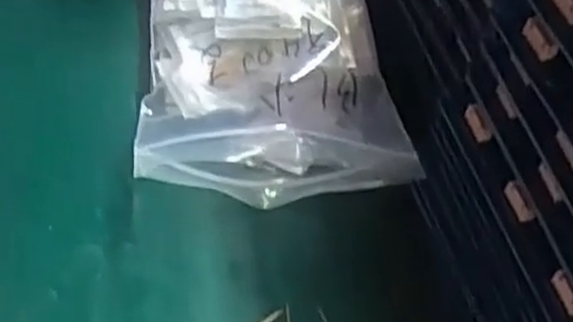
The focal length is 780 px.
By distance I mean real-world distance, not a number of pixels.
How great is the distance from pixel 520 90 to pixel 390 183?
102 mm

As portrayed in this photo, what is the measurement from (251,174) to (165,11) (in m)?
0.126

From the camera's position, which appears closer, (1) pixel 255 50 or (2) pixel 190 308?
(2) pixel 190 308

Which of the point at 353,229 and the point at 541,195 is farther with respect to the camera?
the point at 353,229

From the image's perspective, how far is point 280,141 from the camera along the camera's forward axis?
1.235 feet

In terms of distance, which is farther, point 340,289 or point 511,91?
point 340,289

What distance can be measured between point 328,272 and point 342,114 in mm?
81

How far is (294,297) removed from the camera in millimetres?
371

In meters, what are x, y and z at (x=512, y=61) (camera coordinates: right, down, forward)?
(0.091, -0.040, 0.315)

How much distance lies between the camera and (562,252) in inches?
11.67

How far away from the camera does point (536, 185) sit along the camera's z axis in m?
0.310

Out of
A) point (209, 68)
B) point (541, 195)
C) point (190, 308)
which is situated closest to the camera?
point (541, 195)

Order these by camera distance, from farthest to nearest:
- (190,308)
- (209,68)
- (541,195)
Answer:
(209,68) → (190,308) → (541,195)

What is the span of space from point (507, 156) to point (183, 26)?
0.209 meters

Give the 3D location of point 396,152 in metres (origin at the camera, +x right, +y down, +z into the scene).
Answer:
(0.056, -0.004, 0.401)

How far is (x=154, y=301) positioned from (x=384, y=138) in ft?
0.467

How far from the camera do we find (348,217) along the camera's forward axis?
0.387 meters

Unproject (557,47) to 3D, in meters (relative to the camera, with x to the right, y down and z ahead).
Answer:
(0.098, -0.041, 0.282)

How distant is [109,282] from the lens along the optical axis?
36.7 centimetres

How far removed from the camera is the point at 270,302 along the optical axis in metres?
0.370

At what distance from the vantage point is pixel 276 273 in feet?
1.232

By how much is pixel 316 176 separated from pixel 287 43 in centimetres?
7.6

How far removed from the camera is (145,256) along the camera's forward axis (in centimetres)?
37.5
